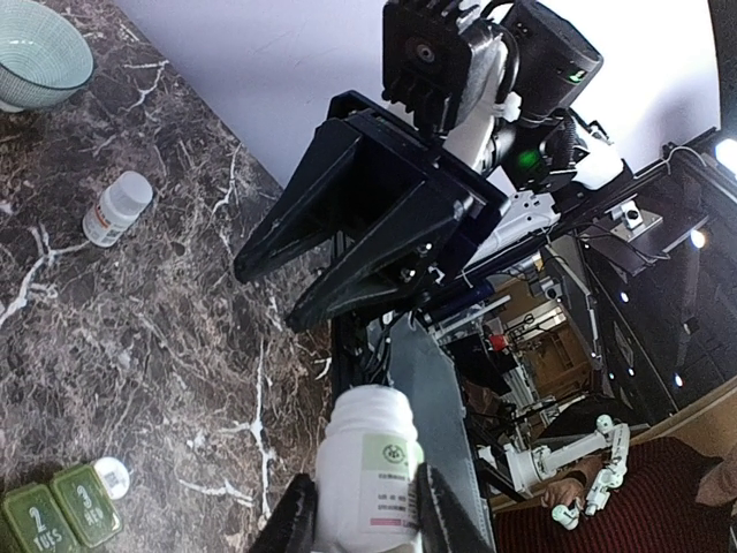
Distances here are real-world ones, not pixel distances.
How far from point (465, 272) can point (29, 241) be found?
790 mm

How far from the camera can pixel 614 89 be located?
58.5 centimetres

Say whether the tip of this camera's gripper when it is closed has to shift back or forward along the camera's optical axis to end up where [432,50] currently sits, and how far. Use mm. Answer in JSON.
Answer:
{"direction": "forward", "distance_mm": 19}

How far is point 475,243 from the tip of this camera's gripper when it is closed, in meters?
0.127

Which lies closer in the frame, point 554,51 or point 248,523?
point 554,51

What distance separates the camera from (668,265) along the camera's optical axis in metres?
3.426

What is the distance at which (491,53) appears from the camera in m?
0.109

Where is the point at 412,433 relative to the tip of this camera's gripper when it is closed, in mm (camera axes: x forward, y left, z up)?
(5, -12, 14)

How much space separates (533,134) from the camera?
242mm

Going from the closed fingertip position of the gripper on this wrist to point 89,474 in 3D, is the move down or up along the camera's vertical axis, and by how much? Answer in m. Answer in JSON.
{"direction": "down", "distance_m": 0.047}

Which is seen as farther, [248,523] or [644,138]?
[644,138]

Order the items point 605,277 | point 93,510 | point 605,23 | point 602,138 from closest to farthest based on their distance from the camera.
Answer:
point 93,510
point 602,138
point 605,23
point 605,277

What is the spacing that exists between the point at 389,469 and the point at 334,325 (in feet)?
1.526

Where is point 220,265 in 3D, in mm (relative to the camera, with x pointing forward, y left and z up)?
(388, 141, 13)

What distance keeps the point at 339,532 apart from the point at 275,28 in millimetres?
634

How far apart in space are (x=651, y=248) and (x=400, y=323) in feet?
1.809

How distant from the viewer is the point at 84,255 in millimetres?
241

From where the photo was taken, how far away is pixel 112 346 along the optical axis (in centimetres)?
23.3

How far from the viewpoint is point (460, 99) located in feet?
0.401

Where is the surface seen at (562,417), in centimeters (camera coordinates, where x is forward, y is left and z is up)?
(240.9, -143.3, -97.8)

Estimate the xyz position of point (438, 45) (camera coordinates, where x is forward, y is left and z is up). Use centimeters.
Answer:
(10.8, -2.5, 7.3)

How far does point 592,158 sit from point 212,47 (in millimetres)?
554

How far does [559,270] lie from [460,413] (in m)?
0.438

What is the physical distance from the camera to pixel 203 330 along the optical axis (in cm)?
32.4

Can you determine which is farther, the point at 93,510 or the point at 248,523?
the point at 248,523

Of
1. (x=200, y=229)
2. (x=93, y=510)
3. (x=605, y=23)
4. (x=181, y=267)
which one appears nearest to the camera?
(x=93, y=510)

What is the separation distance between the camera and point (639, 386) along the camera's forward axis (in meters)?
4.675
